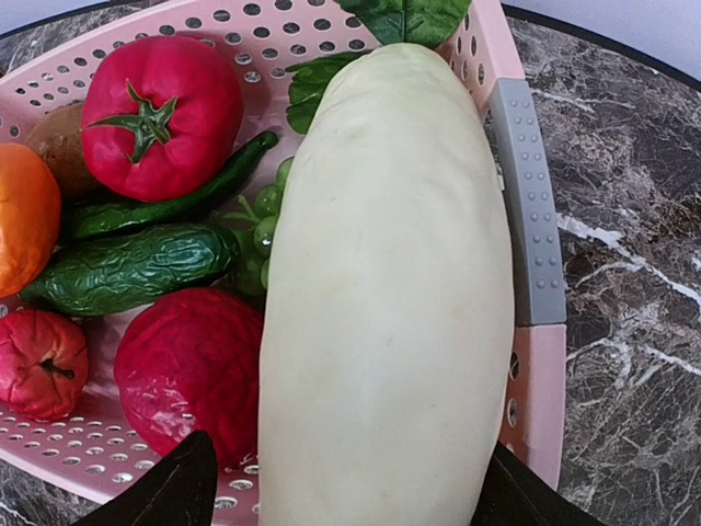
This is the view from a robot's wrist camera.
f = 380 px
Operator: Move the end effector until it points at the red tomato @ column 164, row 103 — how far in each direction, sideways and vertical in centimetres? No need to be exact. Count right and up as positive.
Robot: -7, 9
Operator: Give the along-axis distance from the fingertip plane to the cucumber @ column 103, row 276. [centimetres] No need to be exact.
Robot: 7
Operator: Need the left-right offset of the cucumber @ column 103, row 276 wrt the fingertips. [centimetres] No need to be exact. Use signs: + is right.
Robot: -11
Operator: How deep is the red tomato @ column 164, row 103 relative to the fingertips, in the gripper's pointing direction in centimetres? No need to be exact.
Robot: 8
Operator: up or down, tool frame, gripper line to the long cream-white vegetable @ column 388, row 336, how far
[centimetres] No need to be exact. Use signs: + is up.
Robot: 5
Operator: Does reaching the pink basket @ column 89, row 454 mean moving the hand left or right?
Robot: left
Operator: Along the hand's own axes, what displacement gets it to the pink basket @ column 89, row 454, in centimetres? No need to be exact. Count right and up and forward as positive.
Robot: -11, -4, 1
